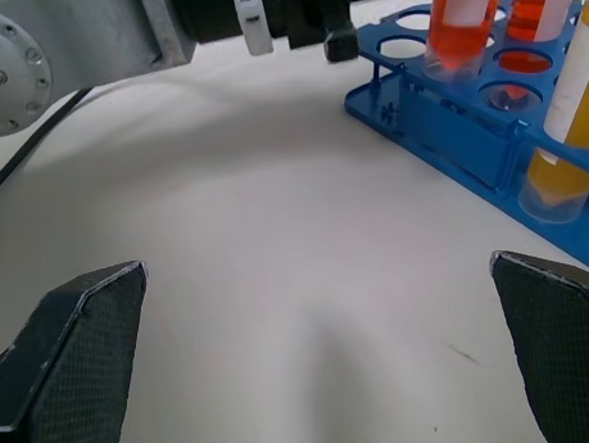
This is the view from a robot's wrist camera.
In terms of distance to the camera, which is greater: the spot at 507,199 or the spot at 521,302? Answer in a sentence.
From the camera's viewpoint, the farther of the spot at 507,199 and the spot at 521,302 is the spot at 507,199.
how far the spot at 507,199 from the spot at 521,302
Roughly is fine. Answer in a sentence.
distance from the spot at 507,199 to the spot at 521,302 is roughly 6 in
I'd like the distance from the camera to the spot at 469,112. Roughly is fine. Answer in a sentence.
The camera is separated from the spot at 469,112 by 10 in.
How far away does the spot at 398,166 sit from the point where this was shot? Roughly is fine. Answer in a sentence.
The camera depth at the spot at 398,166 is 11 in.
Length of the straight line joining the spot at 68,352 and the spot at 588,362? Roughly is fine. Answer in a sentence.
From the spot at 68,352 to the spot at 588,362 it is 3 in.
Tell me the distance between the camera and the spot at 8,376. Roughly is fine. Answer in a sentence.
The distance between the camera and the spot at 8,376 comes out to 2 in.
